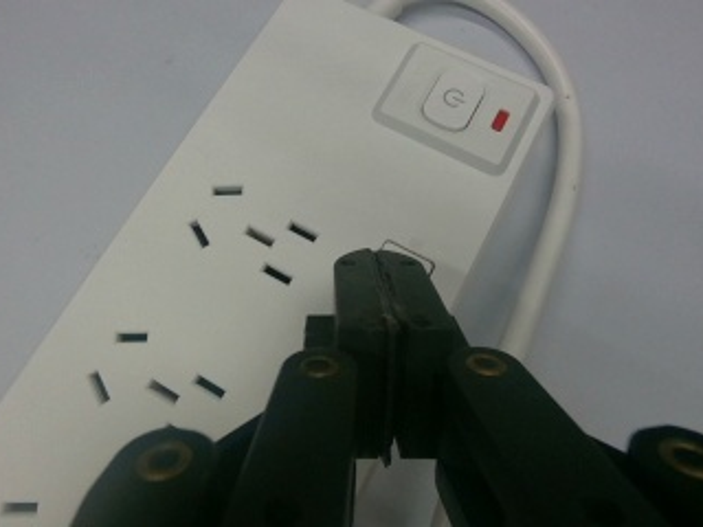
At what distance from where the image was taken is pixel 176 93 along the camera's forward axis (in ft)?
0.53

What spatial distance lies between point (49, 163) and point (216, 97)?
6.7cm

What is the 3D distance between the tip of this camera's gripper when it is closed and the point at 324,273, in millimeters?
13

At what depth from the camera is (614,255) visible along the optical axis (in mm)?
145

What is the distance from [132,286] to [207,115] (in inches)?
2.01

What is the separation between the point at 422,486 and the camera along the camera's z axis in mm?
127

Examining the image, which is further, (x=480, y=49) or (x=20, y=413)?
(x=480, y=49)

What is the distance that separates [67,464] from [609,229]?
159 mm

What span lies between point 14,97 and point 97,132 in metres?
0.04

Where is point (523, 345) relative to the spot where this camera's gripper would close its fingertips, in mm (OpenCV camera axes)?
(38, 14, 7)

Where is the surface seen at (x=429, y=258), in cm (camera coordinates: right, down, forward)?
(1.9, -0.1, 11.9)

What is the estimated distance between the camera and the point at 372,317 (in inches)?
3.07

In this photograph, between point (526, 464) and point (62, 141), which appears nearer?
point (526, 464)

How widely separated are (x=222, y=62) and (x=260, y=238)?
8.0cm

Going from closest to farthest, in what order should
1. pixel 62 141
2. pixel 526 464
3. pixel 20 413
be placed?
pixel 526 464 → pixel 20 413 → pixel 62 141

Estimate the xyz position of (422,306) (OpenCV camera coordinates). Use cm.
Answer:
(1.2, 0.7, 8.0)

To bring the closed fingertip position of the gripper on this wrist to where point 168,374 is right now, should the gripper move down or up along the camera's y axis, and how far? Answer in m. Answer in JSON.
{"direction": "down", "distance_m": 0.020}

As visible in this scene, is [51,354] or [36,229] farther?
[36,229]

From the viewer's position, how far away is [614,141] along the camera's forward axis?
0.510 feet

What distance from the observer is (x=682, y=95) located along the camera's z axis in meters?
0.16

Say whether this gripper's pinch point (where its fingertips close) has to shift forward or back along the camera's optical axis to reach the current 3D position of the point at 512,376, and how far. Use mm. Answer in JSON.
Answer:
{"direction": "back", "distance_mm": 43}

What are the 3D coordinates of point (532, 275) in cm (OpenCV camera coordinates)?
(4.8, 0.3, 12.9)

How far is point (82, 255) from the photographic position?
144 mm

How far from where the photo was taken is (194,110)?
6.25 inches

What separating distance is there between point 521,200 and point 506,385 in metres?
0.10

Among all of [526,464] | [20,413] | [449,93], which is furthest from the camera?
[449,93]

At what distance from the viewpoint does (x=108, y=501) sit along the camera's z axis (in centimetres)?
5.1
